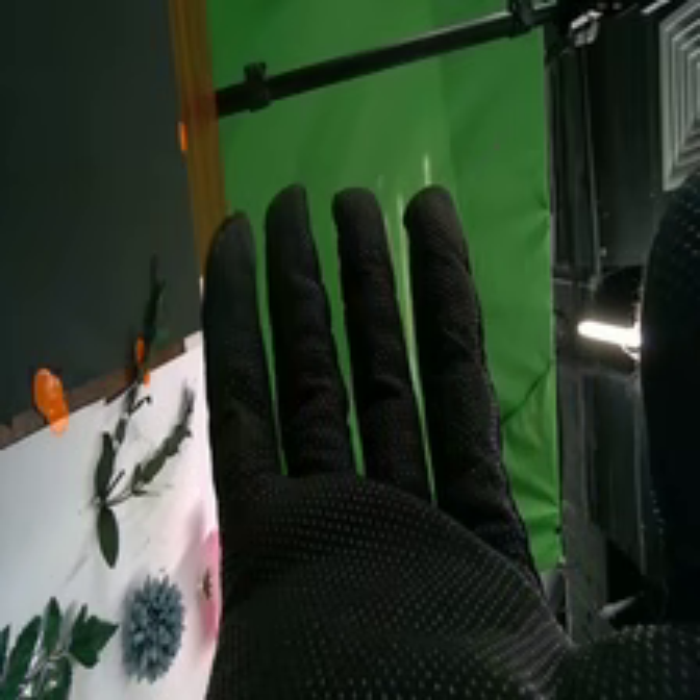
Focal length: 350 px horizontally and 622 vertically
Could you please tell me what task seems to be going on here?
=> Possibly setting up a studio scene
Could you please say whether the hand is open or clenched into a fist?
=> Open
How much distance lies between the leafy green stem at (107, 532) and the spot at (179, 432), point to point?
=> Around 0.104 metres.
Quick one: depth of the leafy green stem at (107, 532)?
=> Around 0.218 metres.
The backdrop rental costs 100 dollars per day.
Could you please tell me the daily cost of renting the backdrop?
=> 100 dollars
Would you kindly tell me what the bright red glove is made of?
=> The glove is black, not red.
